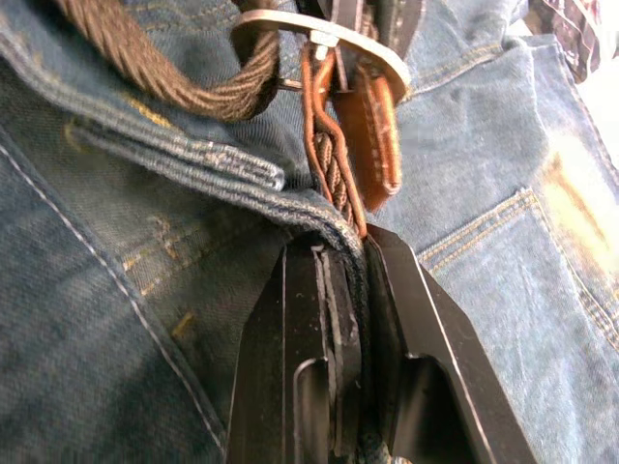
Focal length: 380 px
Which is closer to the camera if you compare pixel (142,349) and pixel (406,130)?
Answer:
Pixel (142,349)
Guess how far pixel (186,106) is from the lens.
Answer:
0.085m
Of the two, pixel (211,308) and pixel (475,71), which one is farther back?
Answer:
Pixel (475,71)
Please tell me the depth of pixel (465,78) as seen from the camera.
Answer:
0.236m
